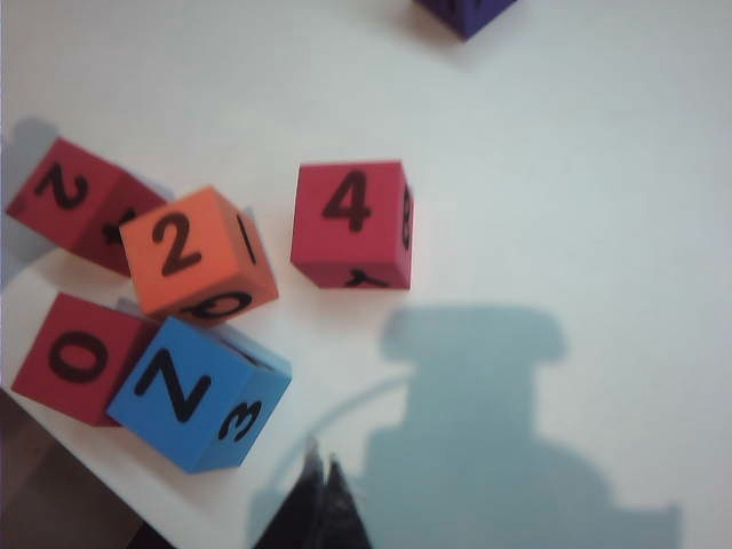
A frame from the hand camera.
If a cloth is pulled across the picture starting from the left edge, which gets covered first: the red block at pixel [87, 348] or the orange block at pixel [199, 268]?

the red block

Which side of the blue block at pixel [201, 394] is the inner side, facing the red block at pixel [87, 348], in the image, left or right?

left

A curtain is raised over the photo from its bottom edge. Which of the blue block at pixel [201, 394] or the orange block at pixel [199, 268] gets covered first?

the blue block

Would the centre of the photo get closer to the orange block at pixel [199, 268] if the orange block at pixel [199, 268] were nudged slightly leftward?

no

